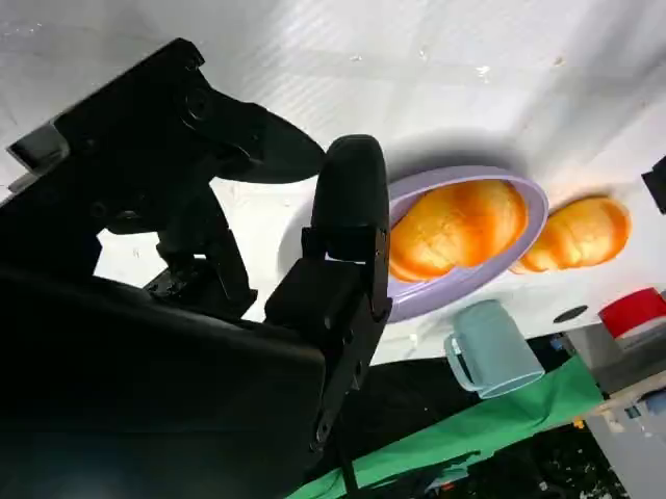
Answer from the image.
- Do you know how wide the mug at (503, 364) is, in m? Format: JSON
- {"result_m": 0.090}
